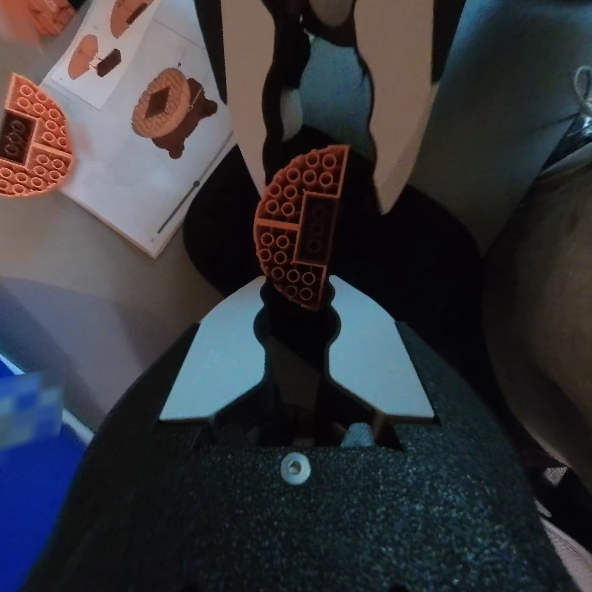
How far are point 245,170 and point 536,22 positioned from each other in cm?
22.6

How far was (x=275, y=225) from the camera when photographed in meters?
0.12

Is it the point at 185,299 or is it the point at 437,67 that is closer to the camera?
the point at 437,67

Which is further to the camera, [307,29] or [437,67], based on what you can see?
[307,29]

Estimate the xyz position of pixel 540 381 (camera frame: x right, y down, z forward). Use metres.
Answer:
(0.162, 0.057, 0.165)

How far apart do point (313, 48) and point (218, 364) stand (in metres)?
0.24

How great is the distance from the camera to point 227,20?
0.344 feet

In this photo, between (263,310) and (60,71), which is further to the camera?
(60,71)

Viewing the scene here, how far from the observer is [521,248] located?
17.6cm

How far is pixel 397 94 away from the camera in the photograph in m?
0.10

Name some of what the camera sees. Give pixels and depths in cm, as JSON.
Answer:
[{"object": "orange half-round brick assy", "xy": [298, 230], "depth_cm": 12.3}]

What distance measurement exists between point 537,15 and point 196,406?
1.035ft

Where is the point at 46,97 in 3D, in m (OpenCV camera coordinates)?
(-0.172, -0.137, 0.171)

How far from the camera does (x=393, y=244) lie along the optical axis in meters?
0.15

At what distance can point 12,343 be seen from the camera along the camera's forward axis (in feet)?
0.60

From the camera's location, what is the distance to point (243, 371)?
0.247 ft

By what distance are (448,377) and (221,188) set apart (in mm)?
167

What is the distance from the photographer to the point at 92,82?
0.20 meters
